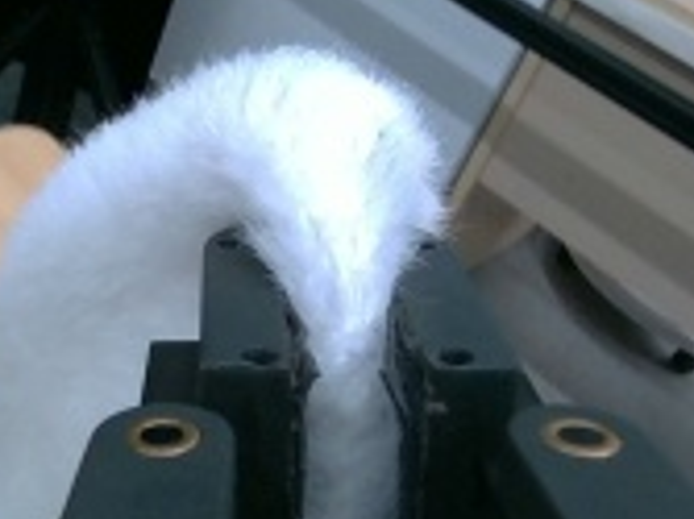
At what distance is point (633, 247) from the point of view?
4.872 ft

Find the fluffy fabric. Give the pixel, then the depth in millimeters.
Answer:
[301, 238], 102 millimeters

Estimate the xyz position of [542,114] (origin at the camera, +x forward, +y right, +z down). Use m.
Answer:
(1.504, 0.310, -0.237)

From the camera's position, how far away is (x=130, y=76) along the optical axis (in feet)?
5.905

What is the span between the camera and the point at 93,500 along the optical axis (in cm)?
6.1

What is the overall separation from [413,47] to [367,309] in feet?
5.009

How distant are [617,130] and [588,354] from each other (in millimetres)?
612

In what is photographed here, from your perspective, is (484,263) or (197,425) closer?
(197,425)

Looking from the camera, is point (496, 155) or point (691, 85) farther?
point (496, 155)

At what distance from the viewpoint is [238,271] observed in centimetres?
10.1

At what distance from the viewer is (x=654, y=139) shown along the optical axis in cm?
141.2

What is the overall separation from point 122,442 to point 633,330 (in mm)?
2068

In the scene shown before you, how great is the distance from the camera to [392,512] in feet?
0.299

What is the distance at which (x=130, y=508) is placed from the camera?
0.197 ft

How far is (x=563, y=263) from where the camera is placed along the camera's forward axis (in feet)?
7.082

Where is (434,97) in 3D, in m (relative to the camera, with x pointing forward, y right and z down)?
(1.580, 0.145, -0.280)

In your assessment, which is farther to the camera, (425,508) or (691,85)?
(691,85)
